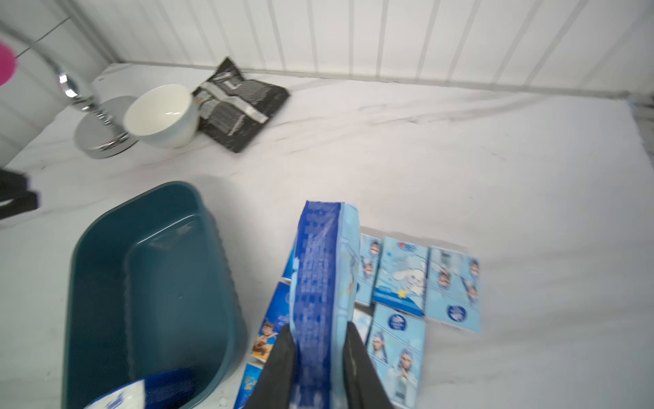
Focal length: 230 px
the spot at column 495, row 77 camera range: 41.1cm
depth at the spot at column 309, row 340: 7.9cm
depth of the spot at column 426, row 365: 23.6cm
camera proximity the spot at column 355, row 333 vs the spot at column 513, row 143: the spot at column 355, row 333
